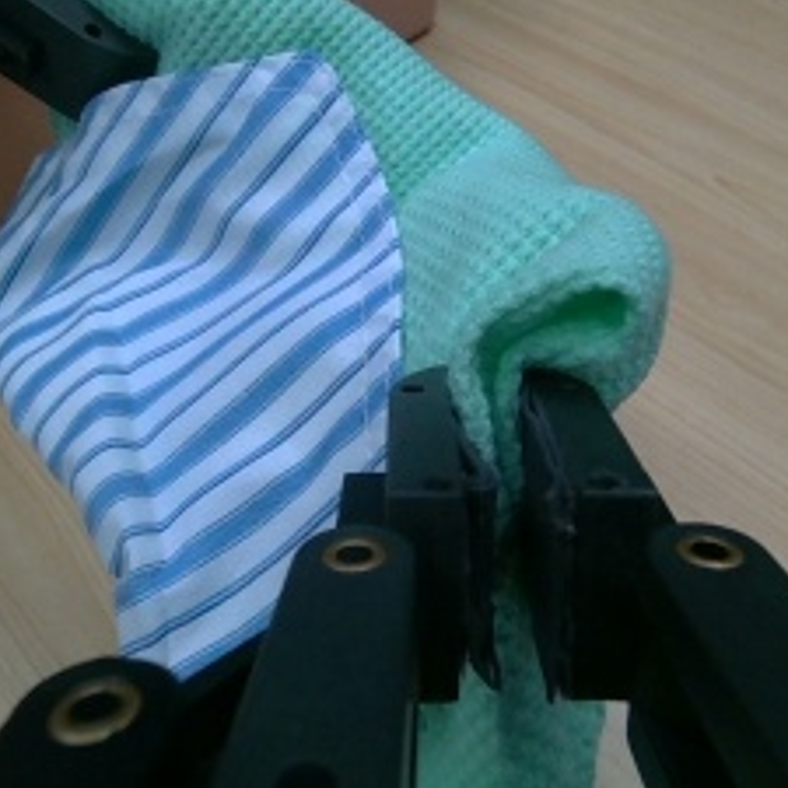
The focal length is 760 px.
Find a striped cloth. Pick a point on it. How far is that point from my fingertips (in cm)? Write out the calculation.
Where the fingertips would meet: at (482, 422), depth ≈ 11.2 cm
Striped cloth: at (173, 316), depth ≈ 13.6 cm
Ahead = object depth - fingertip depth = 13.6 - 11.2 = 2.4 cm
Right of the fingertips ≈ -5.3 cm
Down from the fingertips ≈ -1.7 cm
Straight-line distance = √(ahead² + right² + down²) = √(2.4² + (-5.3)² + (-1.7)²) = 6.1 cm
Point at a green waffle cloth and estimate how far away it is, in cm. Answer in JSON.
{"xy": [534, 253], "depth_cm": 9.4}
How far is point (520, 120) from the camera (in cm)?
35.3
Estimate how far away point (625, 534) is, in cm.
7.2
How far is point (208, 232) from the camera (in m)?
0.14
